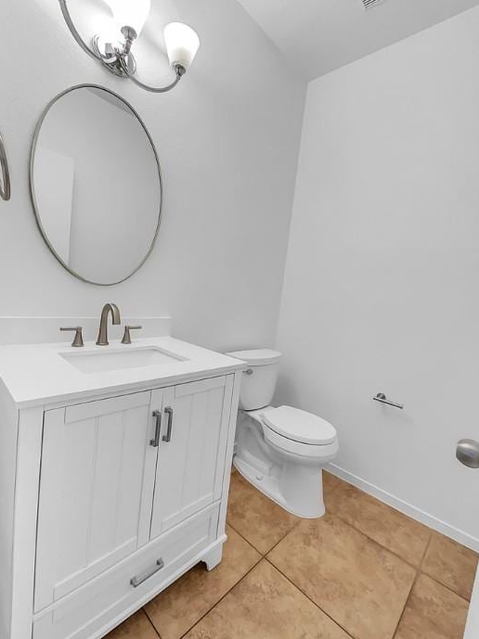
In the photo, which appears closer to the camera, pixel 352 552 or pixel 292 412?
pixel 352 552

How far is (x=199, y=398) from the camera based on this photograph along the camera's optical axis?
108cm

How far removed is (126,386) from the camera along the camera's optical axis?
88 centimetres

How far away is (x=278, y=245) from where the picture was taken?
215cm

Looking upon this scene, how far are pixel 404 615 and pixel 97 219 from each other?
1877 millimetres

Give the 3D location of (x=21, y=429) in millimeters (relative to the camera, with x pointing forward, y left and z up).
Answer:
(723, 490, -248)

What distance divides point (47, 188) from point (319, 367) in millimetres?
1719

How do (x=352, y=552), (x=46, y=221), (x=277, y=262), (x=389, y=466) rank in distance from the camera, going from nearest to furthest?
(x=46, y=221) → (x=352, y=552) → (x=389, y=466) → (x=277, y=262)

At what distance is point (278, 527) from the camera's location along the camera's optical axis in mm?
1562

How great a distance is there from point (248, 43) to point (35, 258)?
1.58 m

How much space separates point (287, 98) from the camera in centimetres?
197

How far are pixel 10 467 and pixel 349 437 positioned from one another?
174 cm

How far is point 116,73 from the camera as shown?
1.21m

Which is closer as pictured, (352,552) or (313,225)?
(352,552)

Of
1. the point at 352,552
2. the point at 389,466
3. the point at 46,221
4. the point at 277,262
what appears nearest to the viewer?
the point at 46,221

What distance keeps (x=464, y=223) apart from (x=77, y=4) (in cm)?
182

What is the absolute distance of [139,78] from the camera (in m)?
1.28

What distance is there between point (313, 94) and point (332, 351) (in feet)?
5.46

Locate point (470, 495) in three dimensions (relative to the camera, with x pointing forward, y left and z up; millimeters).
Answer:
(1576, -1103, -842)

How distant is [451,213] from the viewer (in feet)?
5.23

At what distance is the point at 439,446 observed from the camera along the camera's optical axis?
1.66 meters

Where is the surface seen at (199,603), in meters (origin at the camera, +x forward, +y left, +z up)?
(1.15, 0.14, -1.00)

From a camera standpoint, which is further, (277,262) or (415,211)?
(277,262)
